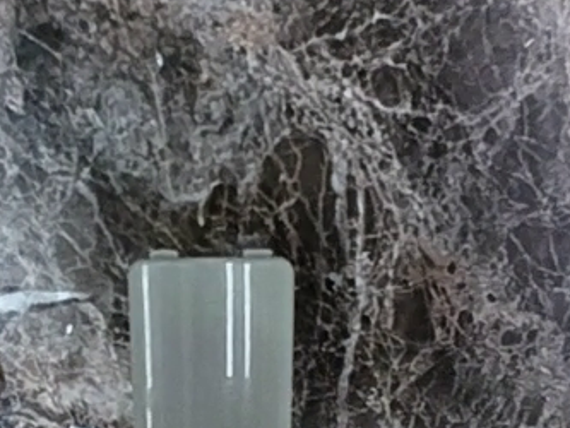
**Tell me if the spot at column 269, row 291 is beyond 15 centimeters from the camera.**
No.

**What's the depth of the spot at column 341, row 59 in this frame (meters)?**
0.110

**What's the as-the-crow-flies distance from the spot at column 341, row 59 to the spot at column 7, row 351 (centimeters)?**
8.7

